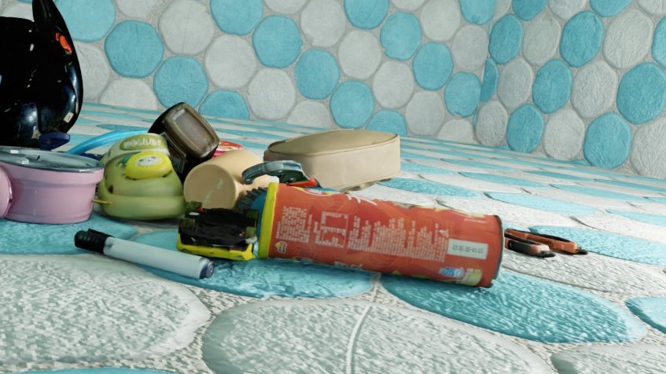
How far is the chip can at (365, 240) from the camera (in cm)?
66.3
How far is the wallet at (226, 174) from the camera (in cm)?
98.5
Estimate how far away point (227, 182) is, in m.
0.76
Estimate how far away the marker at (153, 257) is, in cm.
59.5
